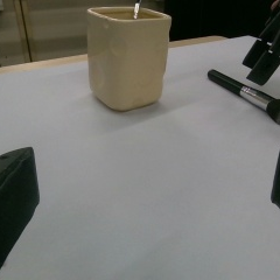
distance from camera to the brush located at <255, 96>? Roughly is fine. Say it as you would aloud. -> thirty-six centimetres
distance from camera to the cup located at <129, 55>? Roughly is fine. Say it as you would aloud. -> twenty-eight centimetres
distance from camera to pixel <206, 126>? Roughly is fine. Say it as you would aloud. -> thirty-one centimetres
